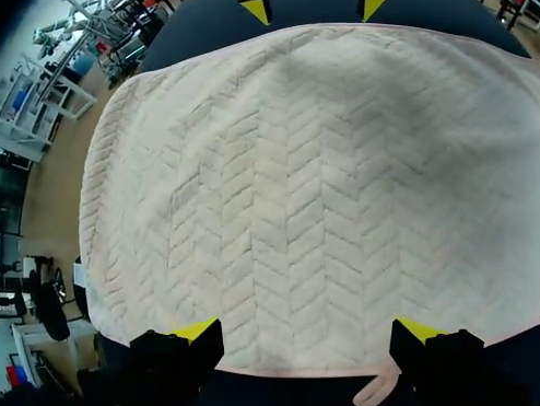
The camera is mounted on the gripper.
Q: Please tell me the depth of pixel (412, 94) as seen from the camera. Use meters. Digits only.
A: 0.154
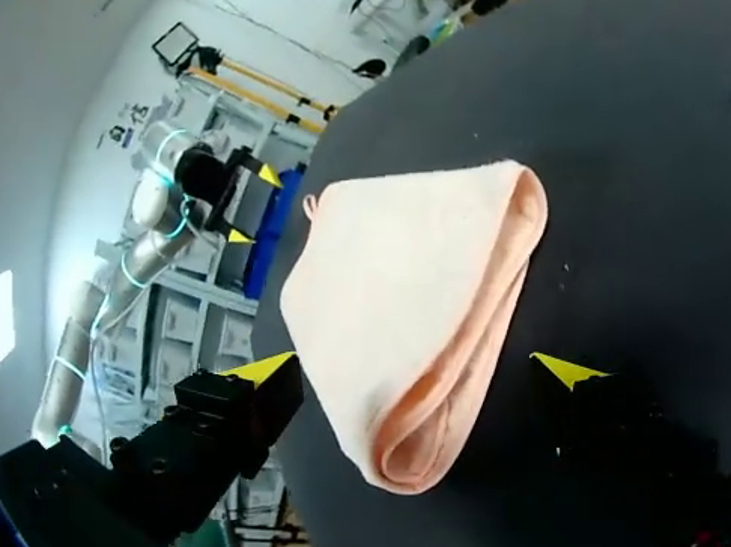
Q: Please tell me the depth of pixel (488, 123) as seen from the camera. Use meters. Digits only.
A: 0.217
